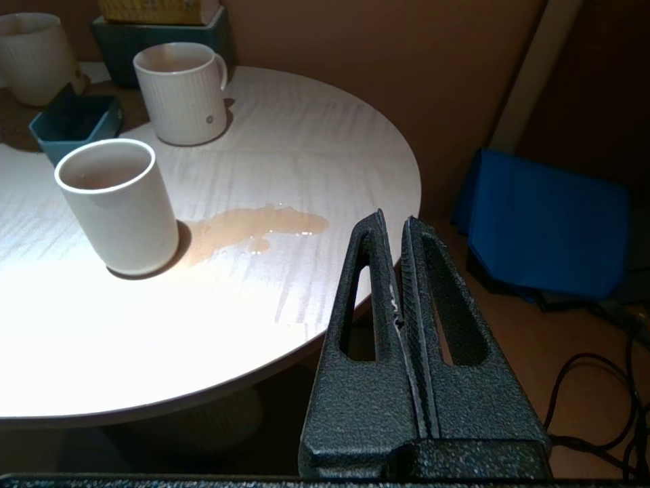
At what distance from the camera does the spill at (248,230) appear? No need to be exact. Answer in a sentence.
The spill at (248,230) appears at a camera distance of 0.44 meters.
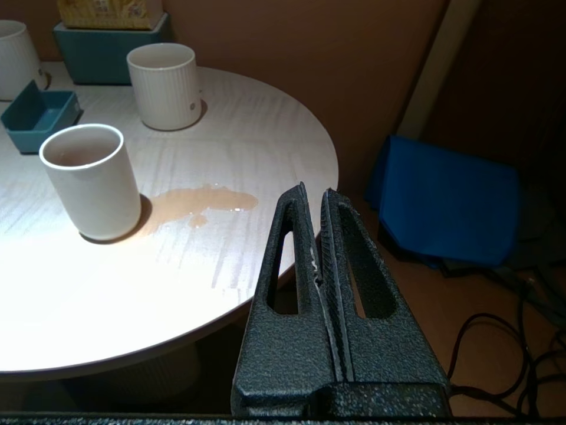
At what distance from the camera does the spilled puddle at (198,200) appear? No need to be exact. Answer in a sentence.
The spilled puddle at (198,200) appears at a camera distance of 0.45 meters.
